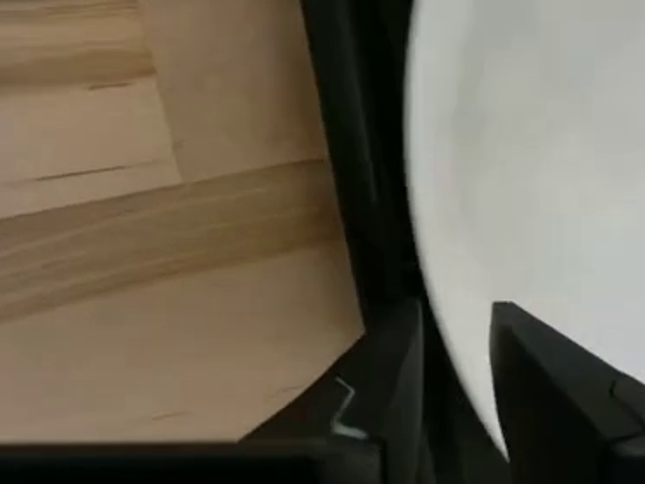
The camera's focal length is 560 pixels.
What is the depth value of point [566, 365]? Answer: The depth is 2.9 in.
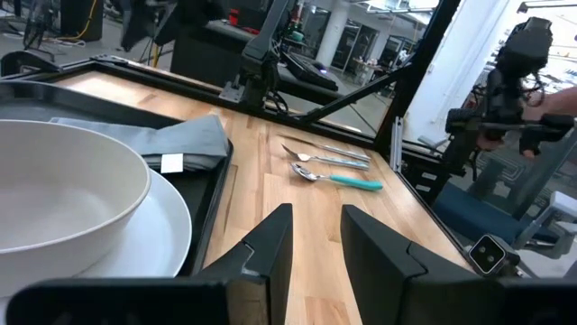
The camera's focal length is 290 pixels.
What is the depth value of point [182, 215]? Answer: The depth is 11.0 in.
